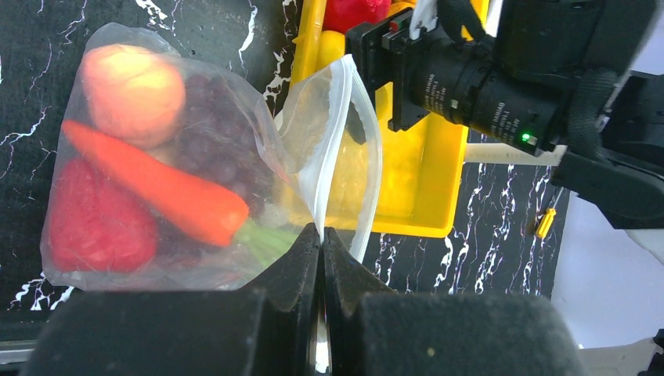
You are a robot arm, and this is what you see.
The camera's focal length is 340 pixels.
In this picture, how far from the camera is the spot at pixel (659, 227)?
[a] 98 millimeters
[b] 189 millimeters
b
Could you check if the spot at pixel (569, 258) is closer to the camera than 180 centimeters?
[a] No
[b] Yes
b
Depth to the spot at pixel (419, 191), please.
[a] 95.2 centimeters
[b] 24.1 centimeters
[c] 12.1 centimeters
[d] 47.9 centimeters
d
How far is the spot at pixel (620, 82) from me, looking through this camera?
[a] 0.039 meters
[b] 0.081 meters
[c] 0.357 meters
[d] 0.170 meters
d
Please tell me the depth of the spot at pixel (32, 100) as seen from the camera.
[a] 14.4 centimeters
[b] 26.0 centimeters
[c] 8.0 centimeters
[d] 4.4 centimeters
b
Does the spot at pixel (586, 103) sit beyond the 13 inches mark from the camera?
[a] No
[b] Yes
a
